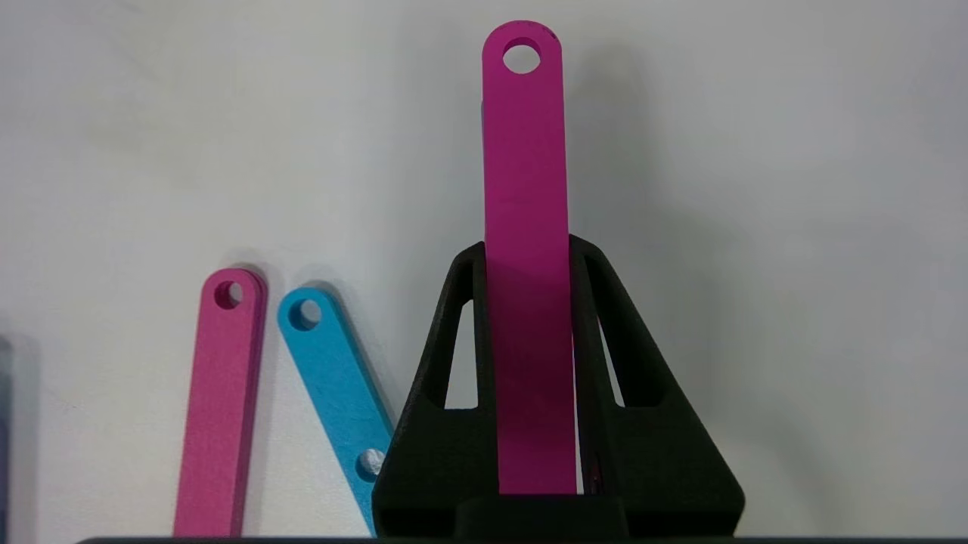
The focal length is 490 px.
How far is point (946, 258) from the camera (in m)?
0.16
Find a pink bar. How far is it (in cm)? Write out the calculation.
Position in the image: (525, 152)
Opposite edges: (486, 259), (570, 256)
Apparent size = √((570 − 486)² + (259 − 256)²) = 84 px
Actual size ≈ 2.0 cm
Distance = focal length × actual size / apparent size = 490 × 2.0 / 84 = 11.7 cm
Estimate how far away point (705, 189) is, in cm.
15.9
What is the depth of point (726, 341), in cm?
15.6
